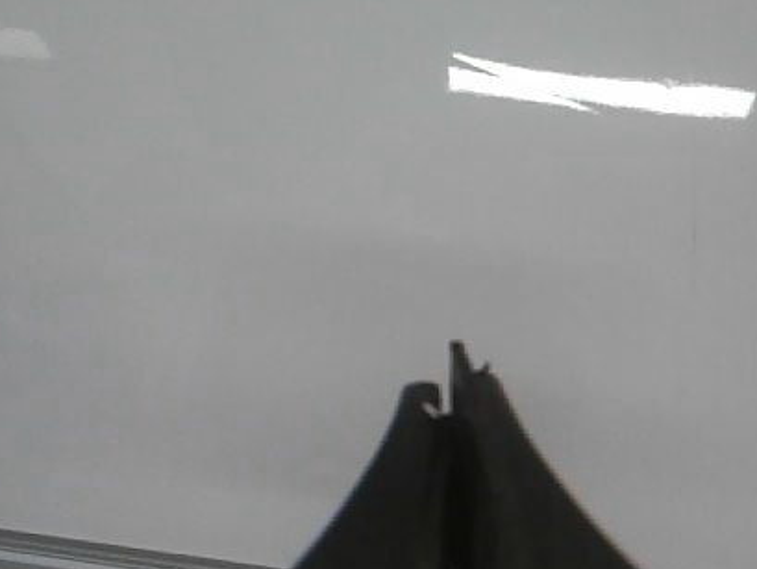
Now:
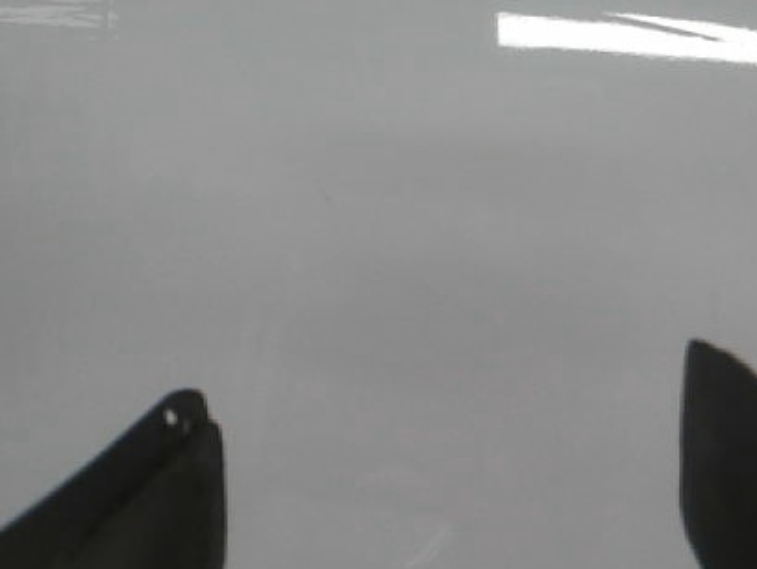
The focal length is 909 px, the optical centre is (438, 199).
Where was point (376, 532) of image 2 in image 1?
[303, 343]
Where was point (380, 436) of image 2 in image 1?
[311, 233]
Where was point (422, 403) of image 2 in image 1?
[360, 194]
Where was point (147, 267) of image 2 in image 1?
[52, 47]
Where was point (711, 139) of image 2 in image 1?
out of view
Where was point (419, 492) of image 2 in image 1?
[353, 295]
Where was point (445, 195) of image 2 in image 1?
out of view
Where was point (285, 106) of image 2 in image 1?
out of view
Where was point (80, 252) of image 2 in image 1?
out of view
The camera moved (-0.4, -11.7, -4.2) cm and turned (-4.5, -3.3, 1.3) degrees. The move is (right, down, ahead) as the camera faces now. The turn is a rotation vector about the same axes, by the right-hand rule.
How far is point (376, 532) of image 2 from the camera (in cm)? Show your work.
In image 1: (303, 343)
Lens distortion: small
Corrected for the turn = (303, 343) rotated by (4.5, 3.3, -1.3) degrees = (360, 272)
Disparity in y = 272 − 532 = -260 px
Pixels from centre = 272 − 199 = 73 px
Depth = (focal length × move down − pixels from centre × move ahead) / disparity = (909 × (-11.7) − 73 × (-4.2)) / (-260) = (-10635.3 − (-306.6)) / (-260) = -10328.7 / (-260) = 39.7 cm
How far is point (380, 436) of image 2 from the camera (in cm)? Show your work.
In image 1: (311, 233)
Lens distortion: small
Corrected for the turn = (311, 233) rotated by (4.5, 3.3, -1.3) degrees = (364, 164)
Disparity in y = 164 − 436 = -272 px
Pixels from centre = 164 − 199 = -35 px
Depth = (focal length × move down − pixels from centre × move ahead) / disparity = (909 × (-11.7) − (-35) × (-4.2)) / (-272) = (-10635.3 − 147) / (-272) = -10782.3 / (-272) = 39.6 cm
